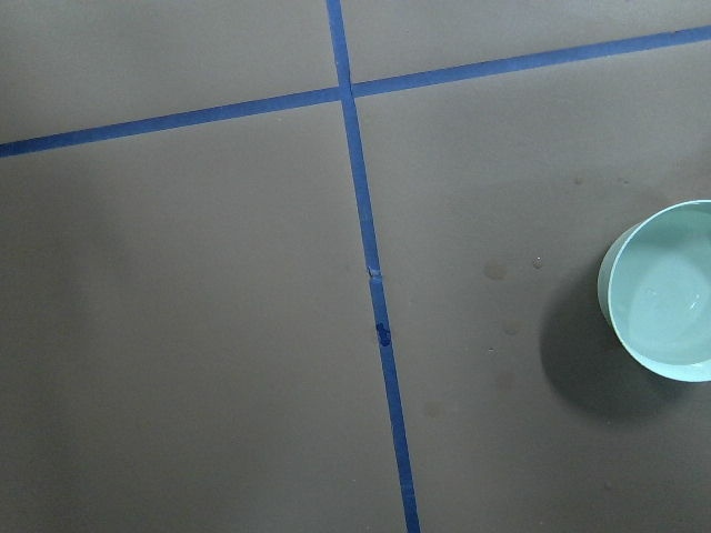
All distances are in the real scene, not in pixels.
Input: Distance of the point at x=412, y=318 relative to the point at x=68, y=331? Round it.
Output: around 26cm
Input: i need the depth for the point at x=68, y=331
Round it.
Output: around 39cm
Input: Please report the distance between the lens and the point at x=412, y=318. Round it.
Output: around 38cm
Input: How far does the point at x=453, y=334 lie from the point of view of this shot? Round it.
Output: around 38cm
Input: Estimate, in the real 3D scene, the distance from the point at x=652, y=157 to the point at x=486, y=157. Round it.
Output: around 12cm
